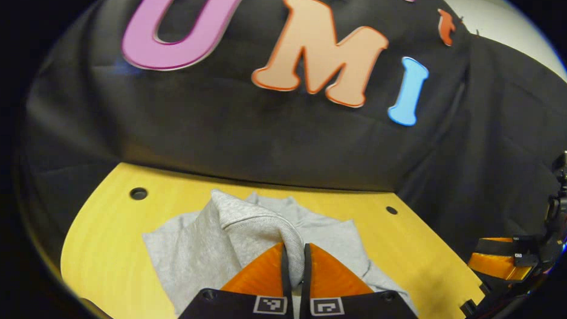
Q: Camera-to-point at (399, 33) range? Reply in plain English.
A: 38.4 cm.
Q: What is the distance between the camera and the grey sleeve near (252, 226)? Reply in plain English.
A: Roughly 14.8 cm.
Q: From where this photo was taken, how far away is the point at (429, 240)? Reply in plain English.
A: Depth: 43.6 cm.
Q: Is the point at (373, 197) less than 130 cm from the camera?
A: Yes.
Q: So how far is the point at (246, 225) from the grey sleeve near (252, 226)? Reply in plain English.
A: Just about 0.5 cm.
Q: Which is nearer in depth, the point at (268, 52) or the point at (284, 145)? Reply in plain English.
A: The point at (268, 52), it seems.
Q: What's the depth to the point at (260, 115)? Reply in plain English.
A: 44.5 cm.
